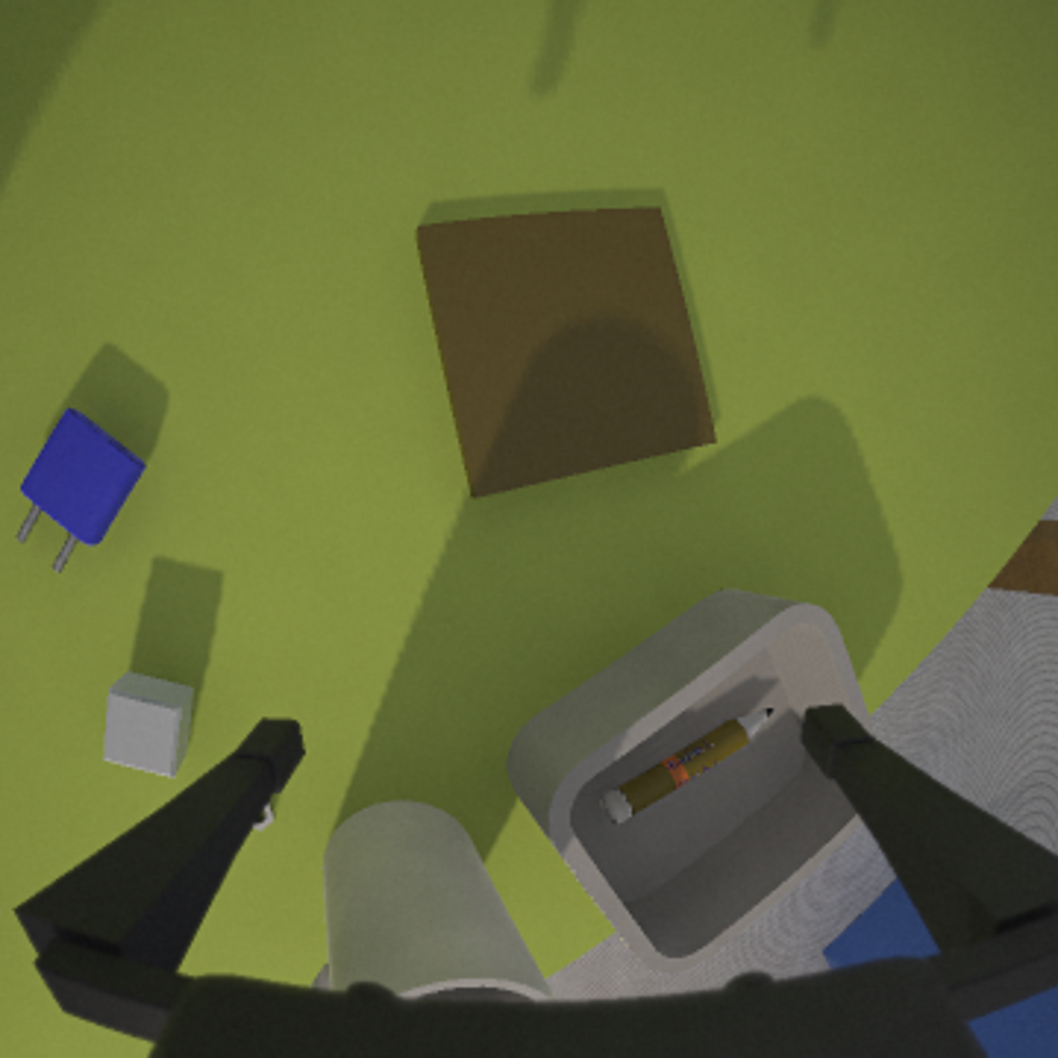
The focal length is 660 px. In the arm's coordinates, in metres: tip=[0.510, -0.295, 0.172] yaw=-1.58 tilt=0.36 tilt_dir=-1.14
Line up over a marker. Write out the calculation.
Marker: pixel (680, 768)
Going straight down, the gripper lands at: (435, 622)
Offset right in the picture ≈ 0.099 m
Offset up in the picture ≈ -0.071 m
Picture right, in the arm's axes = (cos(yaw), sin(yaw)) = (cos(-1.58), sin(-1.58)) = (-0.009, -1.000)
Picture up, in the arm's axes = (-sin(yaw), cos(yaw)) = (1.000, -0.009)
Move = offset right × picture right + offset up × picture up = 0.099 × (-0.009, -1.000) + (-0.071) × (1.000, -0.009) = (-0.072, -0.098) m
Target = tip + move = (0.510, -0.295) + (-0.072, -0.098) = (0.438, -0.393) m
Length of the move = √((-0.072)² + (-0.098)²) = 0.122 m
Lined up before moving (within 0.02 m)? 0.122 ≥ 0.02, so no
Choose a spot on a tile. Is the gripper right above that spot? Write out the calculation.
Tile: pixel (562, 342)
Going straight down, the gripper lands at: (435, 622)
Offset right in the picture ≈ 0.053 m
Offset up in the picture ≈ 0.107 m
Picture right, in the arm's axes = (cos(yaw), sin(yaw)) = (cos(-1.58), sin(-1.58)) = (-0.009, -1.000)
Picture up, in the arm's axes = (-sin(yaw), cos(yaw)) = (1.000, -0.009)
Move = offset right × picture right + offset up × picture up = 0.053 × (-0.009, -1.000) + 0.107 × (1.000, -0.009) = (0.107, -0.054) m
Target = tip + move = (0.510, -0.295) + (0.107, -0.054) = (0.617, -0.349) m
Length of the move = √(0.107² + (-0.054)²) = 0.120 m
Lined up (within 0.02 m)? 0.120 ≥ 0.02, so no
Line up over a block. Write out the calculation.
Block: pixel (148, 724)
Going straight down, the gripper lands at: (435, 622)
Offset right in the picture ≈ -0.107 m
Offset up in the picture ≈ -0.025 m
Picture right, in the arm's axes = (cos(yaw), sin(yaw)) = (cos(-1.58), sin(-1.58)) = (-0.009, -1.000)
Picture up, in the arm's axes = (-sin(yaw), cos(yaw)) = (1.000, -0.009)
Move = offset right × picture right + offset up × picture up = -0.107 × (-0.009, -1.000) + (-0.025) × (1.000, -0.009) = (-0.024, 0.107) m
Target = tip + move = (0.510, -0.295) + (-0.024, 0.107) = (0.486, -0.188) m
Length of the move = √((-0.024)² + 0.107²) = 0.110 m
Lined up before moving (within 0.02 m)? 0.110 ≥ 0.02, so no
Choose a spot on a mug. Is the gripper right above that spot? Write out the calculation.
Mug: pixel (418, 912)
Going straight down, the gripper lands at: (435, 622)
Offset right in the picture ≈ -0.023 m
Offset up in the picture ≈ -0.072 m
Picture right, in the arm's axes = (cos(yaw), sin(yaw)) = (cos(-1.58), sin(-1.58)) = (-0.009, -1.000)
Picture up, in the arm's axes = (-sin(yaw), cos(yaw)) = (1.000, -0.009)
Move = offset right × picture right + offset up × picture up = -0.023 × (-0.009, -1.000) + (-0.072) × (1.000, -0.009) = (-0.072, 0.024) m
Target = tip + move = (0.510, -0.295) + (-0.072, 0.024) = (0.438, -0.271) m
Length of the move = √((-0.072)² + 0.024²) = 0.076 m
Lined up (within 0.02 m)? 0.076 ≥ 0.02, so no
